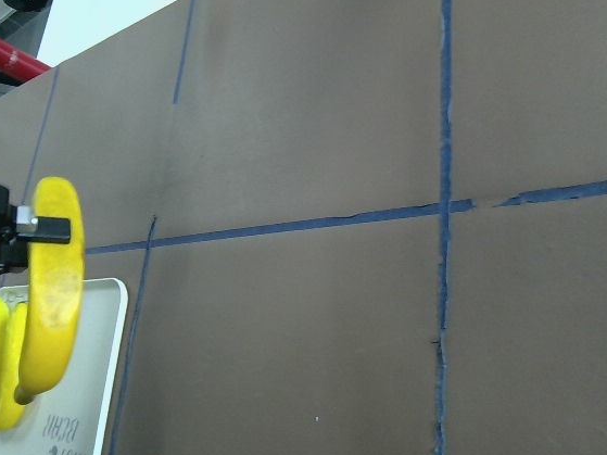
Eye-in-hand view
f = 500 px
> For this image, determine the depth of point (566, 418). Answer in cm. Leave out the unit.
33.3
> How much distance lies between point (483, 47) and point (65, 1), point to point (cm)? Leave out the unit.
128.0
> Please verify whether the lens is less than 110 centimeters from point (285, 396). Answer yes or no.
yes
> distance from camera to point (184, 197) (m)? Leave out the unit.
0.644
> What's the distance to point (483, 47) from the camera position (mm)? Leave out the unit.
448
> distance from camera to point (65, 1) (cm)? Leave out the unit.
134.6
